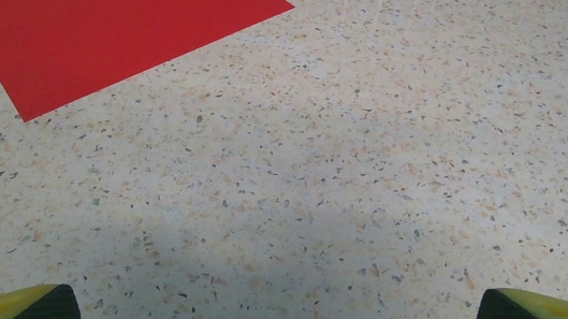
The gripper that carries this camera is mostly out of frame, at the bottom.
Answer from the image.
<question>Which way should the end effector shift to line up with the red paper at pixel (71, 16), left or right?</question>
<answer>left</answer>
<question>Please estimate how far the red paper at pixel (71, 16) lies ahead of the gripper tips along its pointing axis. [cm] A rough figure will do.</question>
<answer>23cm</answer>
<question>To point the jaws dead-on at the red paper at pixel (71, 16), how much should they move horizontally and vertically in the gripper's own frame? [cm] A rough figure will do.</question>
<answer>left: 14cm, up: 3cm</answer>
